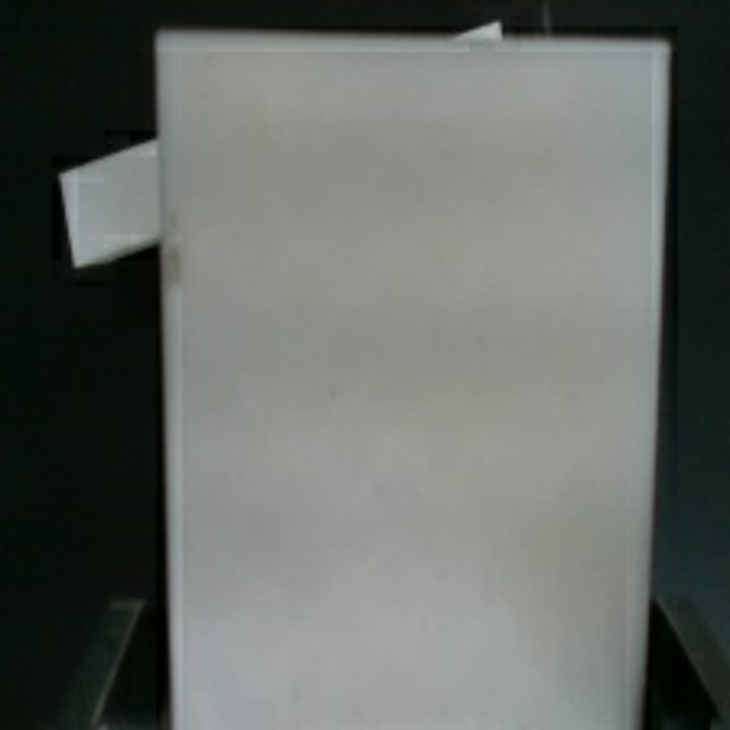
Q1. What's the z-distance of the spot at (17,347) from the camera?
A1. 22.7 cm.

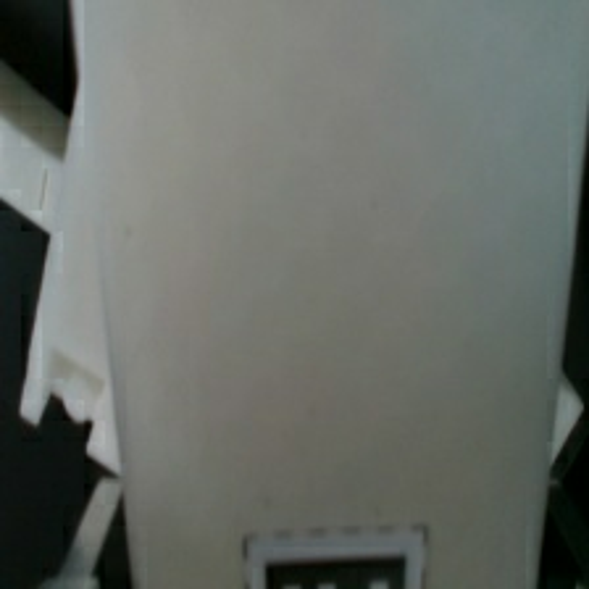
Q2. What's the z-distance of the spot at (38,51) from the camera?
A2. 19.2 cm.

